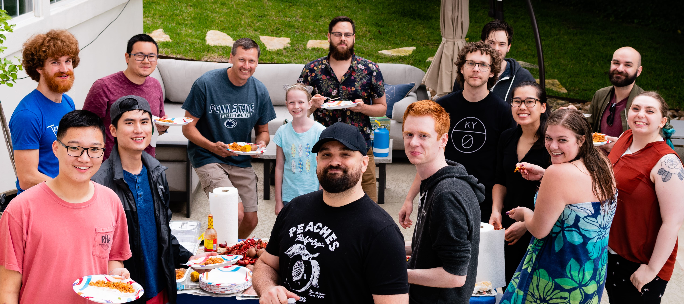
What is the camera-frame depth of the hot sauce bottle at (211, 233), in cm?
340.8
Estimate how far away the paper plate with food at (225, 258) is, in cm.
314.1
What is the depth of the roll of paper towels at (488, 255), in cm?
310.7
